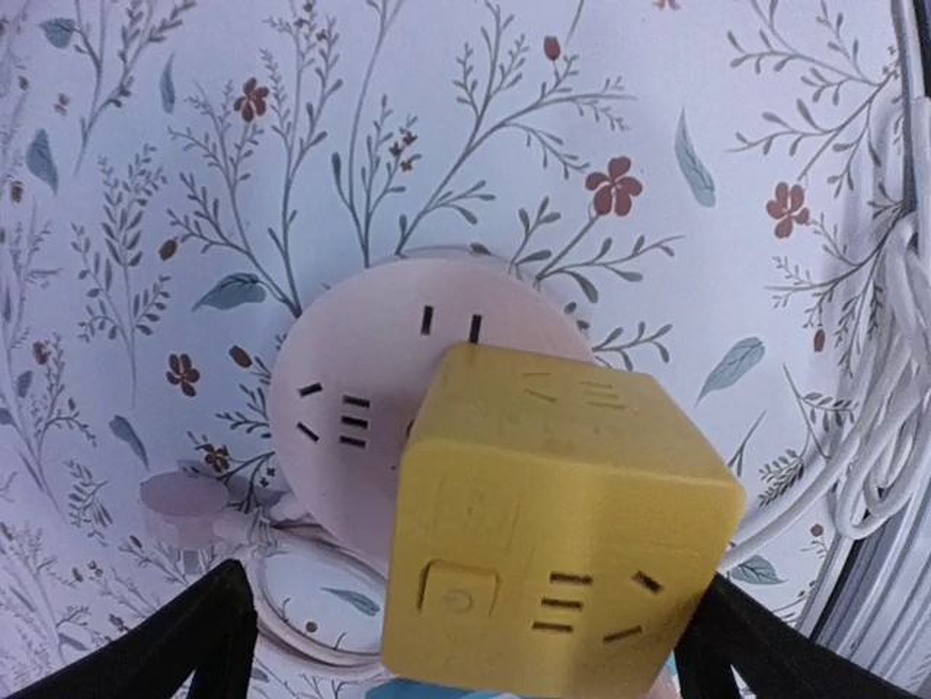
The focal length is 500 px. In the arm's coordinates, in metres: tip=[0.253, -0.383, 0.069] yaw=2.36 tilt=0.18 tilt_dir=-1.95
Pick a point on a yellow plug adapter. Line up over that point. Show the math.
Yellow plug adapter: at (570, 510)
Going straight down, the gripper lands at: (463, 598)
Gap right in the image ≈ 0.017 m
Gap up in the image ≈ 0.031 m
Image right, in the arm's axes = (cos(yaw), sin(yaw)) = (cos(2.36), sin(2.36)) = (-0.710, 0.704)
Image up, in the arm's axes = (-sin(yaw), cos(yaw)) = (-0.704, -0.710)
Move = gap right * image right + gap up * image up = 0.017 * (-0.710, 0.704) + 0.031 * (-0.704, -0.710) = (-0.034, -0.010) m
Target = tip + move = (0.253, -0.383) + (-0.034, -0.010) = (0.219, -0.393) m
Distance to move = sqrt((-0.034)^2 + (-0.010)^2) = 0.035 m
Already lined up (within 0.02 m)? 0.035 >= 0.02, so no
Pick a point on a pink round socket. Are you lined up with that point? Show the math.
Pink round socket: at (357, 364)
Going straight down, the gripper lands at: (463, 598)
Gap right in the image ≈ -0.032 m
Gap up in the image ≈ 0.034 m
Image right, in the arm's axes = (cos(yaw), sin(yaw)) = (cos(2.36), sin(2.36)) = (-0.710, 0.704)
Image up, in the arm's axes = (-sin(yaw), cos(yaw)) = (-0.704, -0.710)
Move = gap right * image right + gap up * image up = -0.032 * (-0.710, 0.704) + 0.034 * (-0.704, -0.710) = (-0.001, -0.047) m
Target = tip + move = (0.253, -0.383) + (-0.001, -0.047) = (0.252, -0.430) m
Distance to move = sqrt((-0.001)^2 + (-0.047)^2) = 0.047 m
Lined up (within 0.02 m)? 0.047 >= 0.02, so no
